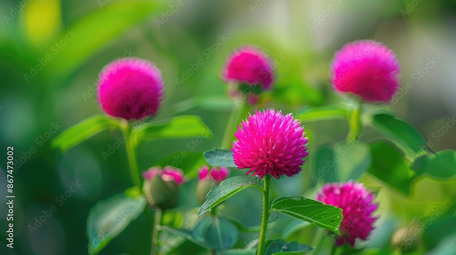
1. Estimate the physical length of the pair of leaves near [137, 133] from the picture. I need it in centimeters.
6.0 centimetres.
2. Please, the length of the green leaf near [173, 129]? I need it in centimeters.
2.9 centimetres.
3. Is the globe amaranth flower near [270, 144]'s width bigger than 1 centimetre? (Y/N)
Y.
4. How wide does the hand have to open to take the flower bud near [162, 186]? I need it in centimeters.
1.2 centimetres wide.
